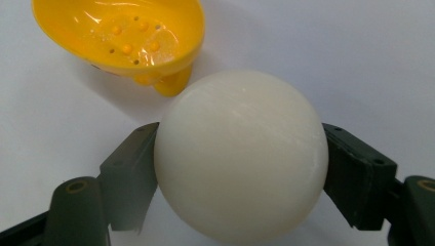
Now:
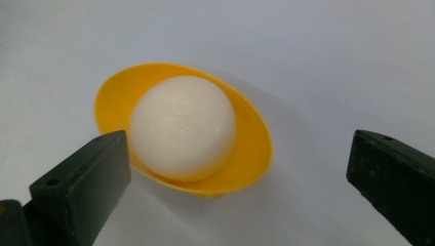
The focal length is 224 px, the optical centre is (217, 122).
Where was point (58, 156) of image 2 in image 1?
[20, 72]
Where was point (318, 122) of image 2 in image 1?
[276, 28]
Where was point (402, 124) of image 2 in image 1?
[359, 26]
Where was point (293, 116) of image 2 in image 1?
[252, 23]
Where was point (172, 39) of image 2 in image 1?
out of view
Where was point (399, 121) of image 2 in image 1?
[357, 24]
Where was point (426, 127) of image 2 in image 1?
[381, 28]
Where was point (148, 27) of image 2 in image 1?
out of view
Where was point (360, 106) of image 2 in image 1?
[320, 10]
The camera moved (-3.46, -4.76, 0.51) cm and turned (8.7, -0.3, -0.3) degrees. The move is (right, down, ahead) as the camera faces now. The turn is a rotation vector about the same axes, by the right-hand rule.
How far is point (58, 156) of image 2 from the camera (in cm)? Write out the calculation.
Same point in image 1: (20, 72)
Lens distortion: small
With the camera's turn undone = (20, 72) rotated by (-8.7, 0.3, 0.3) degrees = (27, 106)
Parallax in y = 106 - 156 = -50 px
Pixels from centre = 106 - 122 = -16 px
Depth = (focal length · move down - pixels from centre · move ahead) / parallax = (224 · (-4.76) - (-16) · 0.51) / (-50) = (-1066.24 - (-8.16)) / (-50) = -1058.08 / (-50) = 21.2 cm
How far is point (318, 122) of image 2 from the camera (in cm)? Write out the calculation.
Same point in image 1: (276, 28)
Lens distortion: small
With the camera's turn undone = (276, 28) rotated by (-8.7, 0.3, 0.3) degrees = (275, 66)
Parallax in y = 66 - 122 = -56 px
Pixels from centre = 66 - 122 = -56 px
Depth = (focal length · move down - pixels from centre · move ahead) / parallax = (224 · (-4.76) - (-56) · 0.51) / (-56) = (-1066.24 - (-28.56)) / (-56) = -1037.68 / (-56) = 18.5 cm
